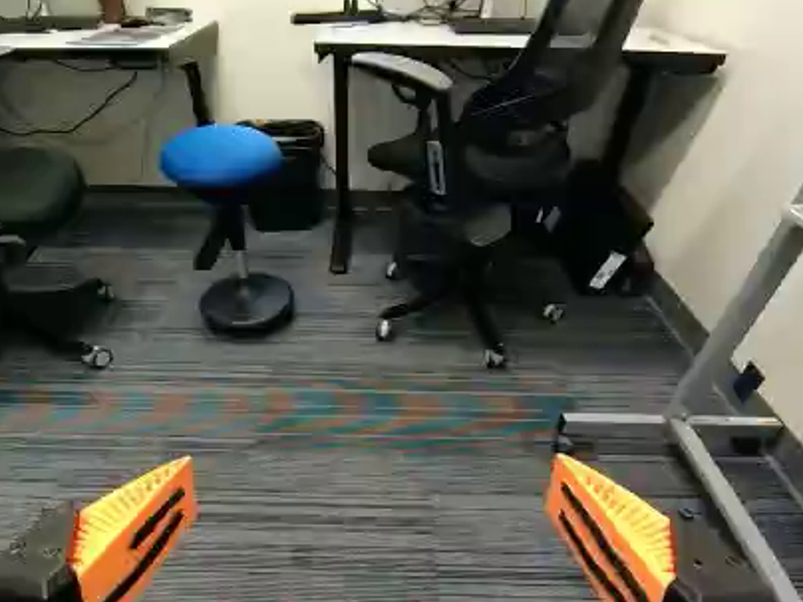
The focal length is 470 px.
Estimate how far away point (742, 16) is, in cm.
135.1
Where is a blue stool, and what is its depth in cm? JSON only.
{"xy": [217, 161], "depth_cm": 121.3}
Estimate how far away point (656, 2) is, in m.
1.741
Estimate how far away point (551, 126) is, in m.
1.230
